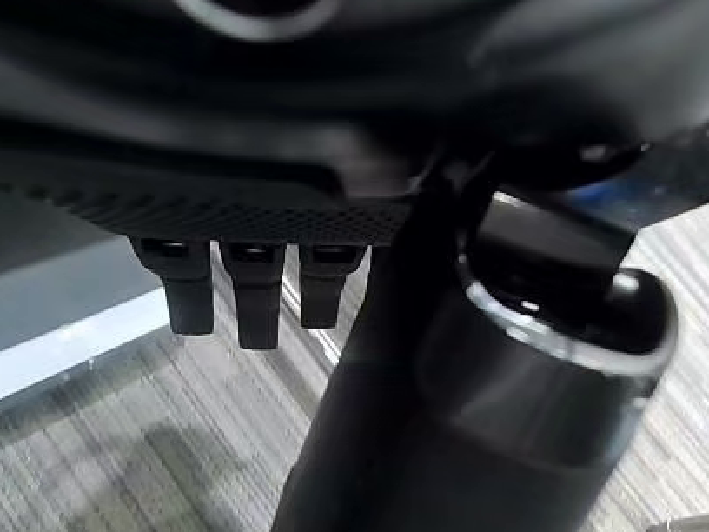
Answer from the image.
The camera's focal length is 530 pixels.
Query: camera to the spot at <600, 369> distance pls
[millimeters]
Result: 57 millimeters
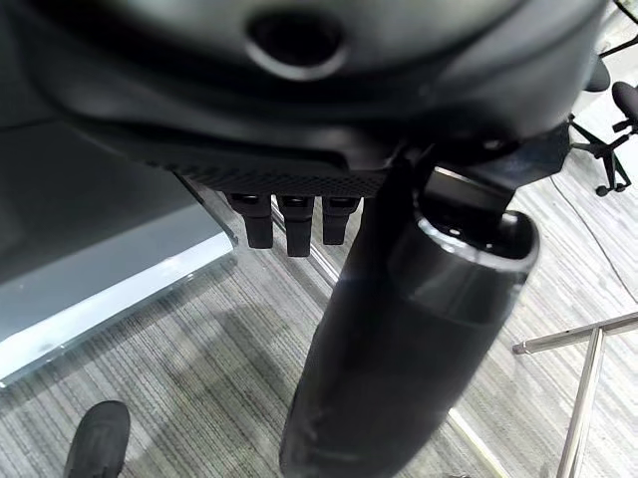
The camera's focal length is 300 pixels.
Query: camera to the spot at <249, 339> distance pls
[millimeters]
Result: 617 millimeters
